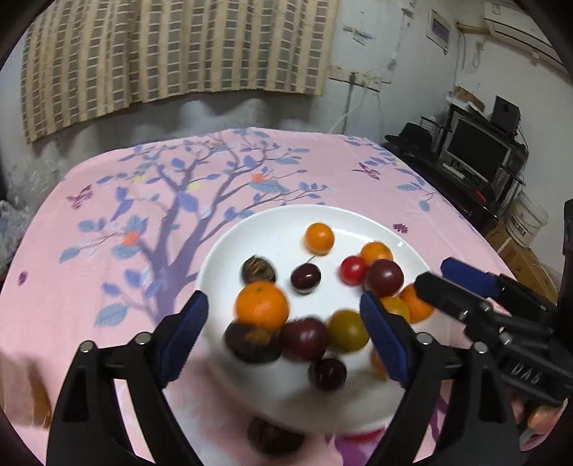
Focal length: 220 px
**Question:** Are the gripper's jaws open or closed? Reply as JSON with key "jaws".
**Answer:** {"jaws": "open"}

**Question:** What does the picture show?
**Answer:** A black gripper reaches over a white bowl of small, colourful round fruits on a pink tablecloth printed with a tree, in a room with patterned curtains.

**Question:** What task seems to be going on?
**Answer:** Picking up or sorting small fruits

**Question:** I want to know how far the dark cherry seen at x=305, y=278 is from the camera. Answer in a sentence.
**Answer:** The dark cherry seen at x=305, y=278 appears at a camera distance of 20.1 centimeters.

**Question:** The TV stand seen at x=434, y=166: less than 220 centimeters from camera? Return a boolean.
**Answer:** true

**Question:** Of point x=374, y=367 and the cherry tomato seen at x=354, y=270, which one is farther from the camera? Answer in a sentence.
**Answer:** Of the cherry tomato seen at x=354, y=270 and point x=374, y=367, the more remote from the camera is the cherry tomato seen at x=354, y=270.

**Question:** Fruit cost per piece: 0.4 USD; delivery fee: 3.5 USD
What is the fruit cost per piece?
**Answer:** 0.4 USD

